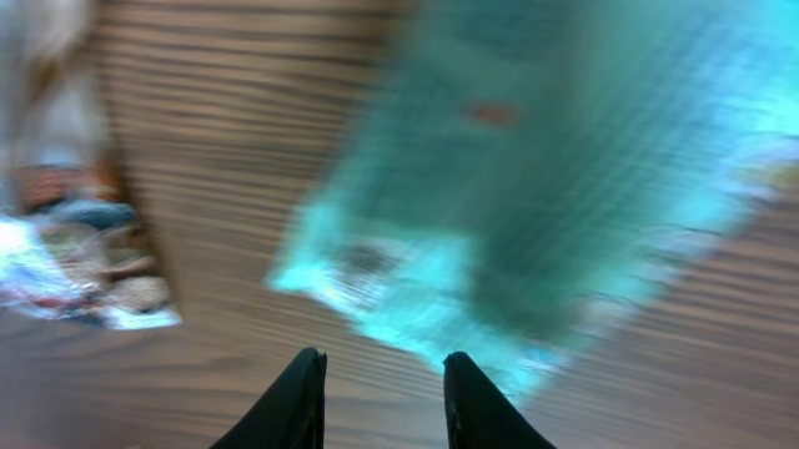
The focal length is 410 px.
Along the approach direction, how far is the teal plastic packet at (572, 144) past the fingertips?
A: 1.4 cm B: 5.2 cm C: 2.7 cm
C
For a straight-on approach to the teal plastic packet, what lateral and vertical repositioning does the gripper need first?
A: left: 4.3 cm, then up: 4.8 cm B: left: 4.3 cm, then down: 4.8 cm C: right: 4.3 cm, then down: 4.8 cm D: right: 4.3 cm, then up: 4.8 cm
D
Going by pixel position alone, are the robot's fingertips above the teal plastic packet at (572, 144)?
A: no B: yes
A
